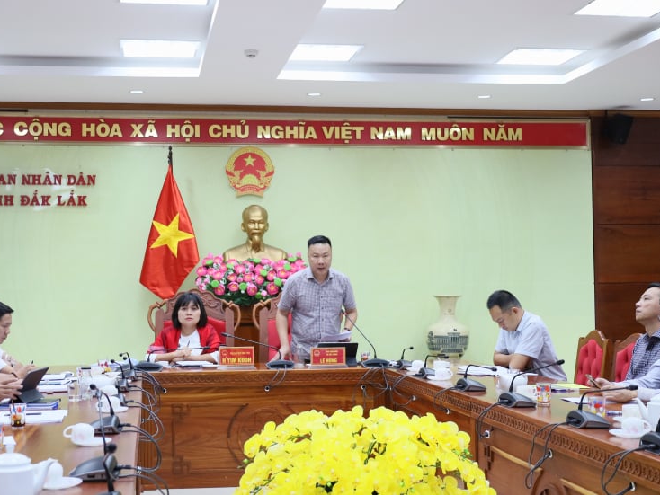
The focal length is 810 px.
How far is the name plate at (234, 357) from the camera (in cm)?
477.3
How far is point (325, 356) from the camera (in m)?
4.777
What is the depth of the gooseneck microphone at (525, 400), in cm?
321.7
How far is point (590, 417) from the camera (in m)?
2.703
